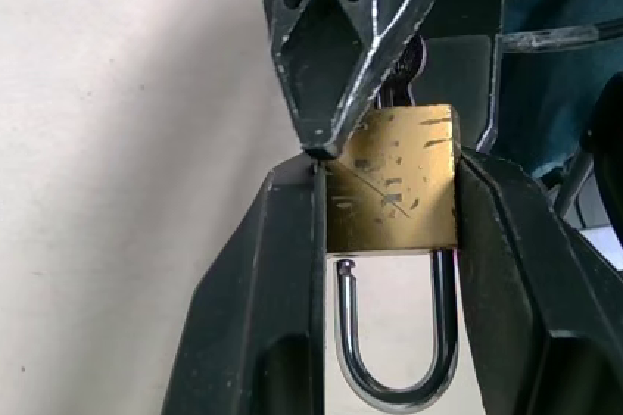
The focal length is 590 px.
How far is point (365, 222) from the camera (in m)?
0.089
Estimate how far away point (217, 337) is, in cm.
6.1
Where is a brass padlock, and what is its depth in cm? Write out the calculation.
Location: (393, 181)
Endpoints: (391, 106), (394, 250)
Apparent size = √((394 - 391)² + (250 - 106)²) = 144 px
Actual size ≈ 2.2 cm
Distance from the camera = focal length × actual size / apparent size = 590 × 2.2 / 144 = 9.0 cm
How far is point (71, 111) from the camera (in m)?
0.250
